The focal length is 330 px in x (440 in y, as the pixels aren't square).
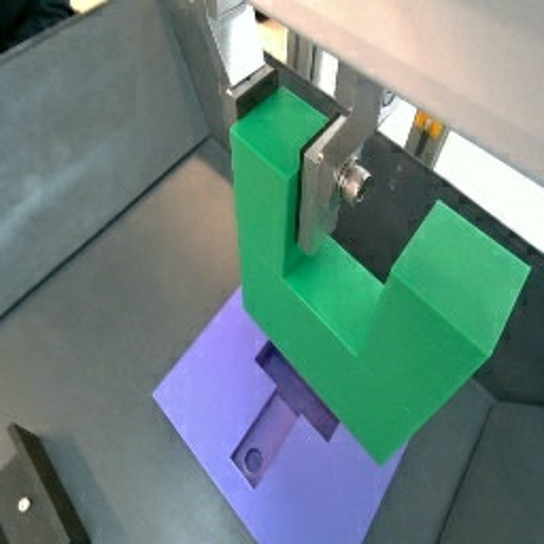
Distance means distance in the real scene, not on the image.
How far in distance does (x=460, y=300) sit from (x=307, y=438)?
27.7 cm

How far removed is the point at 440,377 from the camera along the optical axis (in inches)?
4.16

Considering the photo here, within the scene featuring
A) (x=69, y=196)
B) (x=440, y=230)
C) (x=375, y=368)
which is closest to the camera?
(x=440, y=230)

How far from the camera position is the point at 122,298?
0.47 meters

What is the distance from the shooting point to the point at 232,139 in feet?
0.43

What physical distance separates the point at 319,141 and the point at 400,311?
5.2 cm

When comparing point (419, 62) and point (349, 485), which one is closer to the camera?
point (419, 62)

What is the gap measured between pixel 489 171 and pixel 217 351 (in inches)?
17.96

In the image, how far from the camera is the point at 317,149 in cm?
11.6

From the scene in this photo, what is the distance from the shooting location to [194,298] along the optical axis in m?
0.47

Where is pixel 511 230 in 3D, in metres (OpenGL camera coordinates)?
(0.244, 0.031, -0.327)

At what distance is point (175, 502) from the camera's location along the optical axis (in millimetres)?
365

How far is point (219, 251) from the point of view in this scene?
50.1 centimetres

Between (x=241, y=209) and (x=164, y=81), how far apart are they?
1.598ft

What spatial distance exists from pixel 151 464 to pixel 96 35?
1.548 ft

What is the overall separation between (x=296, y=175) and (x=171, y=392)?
29.5 cm

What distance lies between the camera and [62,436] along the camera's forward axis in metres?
0.39

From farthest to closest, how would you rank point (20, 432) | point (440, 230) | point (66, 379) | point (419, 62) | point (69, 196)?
1. point (69, 196)
2. point (66, 379)
3. point (20, 432)
4. point (440, 230)
5. point (419, 62)

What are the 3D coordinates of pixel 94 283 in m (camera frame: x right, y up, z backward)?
(-0.248, -0.013, -0.477)

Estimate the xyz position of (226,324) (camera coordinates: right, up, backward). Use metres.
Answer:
(-0.047, -0.047, -0.395)

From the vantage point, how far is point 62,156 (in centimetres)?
48.3

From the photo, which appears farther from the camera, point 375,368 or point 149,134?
point 149,134
